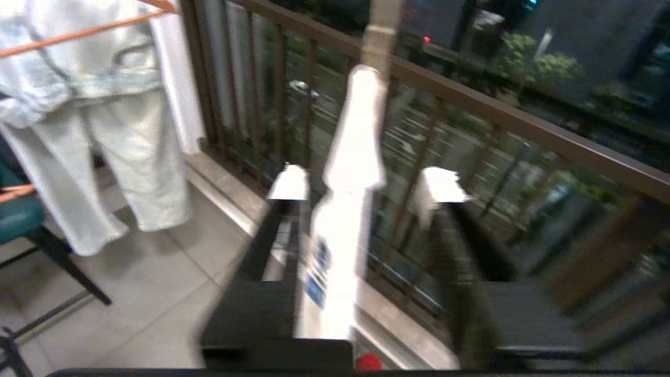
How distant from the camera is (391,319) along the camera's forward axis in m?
1.10

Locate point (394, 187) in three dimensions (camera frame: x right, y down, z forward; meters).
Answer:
(0.162, -0.011, 0.941)

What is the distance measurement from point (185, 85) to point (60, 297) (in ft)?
3.35

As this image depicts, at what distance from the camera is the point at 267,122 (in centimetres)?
119.9

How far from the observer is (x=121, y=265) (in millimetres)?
1507

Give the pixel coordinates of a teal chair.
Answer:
[15, 220]

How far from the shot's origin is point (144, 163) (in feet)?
2.96

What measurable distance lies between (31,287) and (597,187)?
6.496 feet

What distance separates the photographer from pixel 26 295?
1.41 meters

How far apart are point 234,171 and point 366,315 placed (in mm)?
863

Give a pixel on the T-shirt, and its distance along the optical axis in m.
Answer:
[104, 59], 0.709 m

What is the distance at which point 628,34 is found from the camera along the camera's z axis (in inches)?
18.88

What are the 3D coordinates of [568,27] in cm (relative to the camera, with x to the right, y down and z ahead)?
(35.9, -25.4, 52.0)

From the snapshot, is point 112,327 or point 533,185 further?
point 112,327

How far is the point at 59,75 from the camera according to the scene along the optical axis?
28.40 inches

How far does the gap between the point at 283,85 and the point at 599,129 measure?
792mm

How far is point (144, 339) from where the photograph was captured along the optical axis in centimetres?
130.3

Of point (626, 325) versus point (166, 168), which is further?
point (166, 168)

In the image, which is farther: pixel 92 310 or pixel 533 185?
pixel 92 310
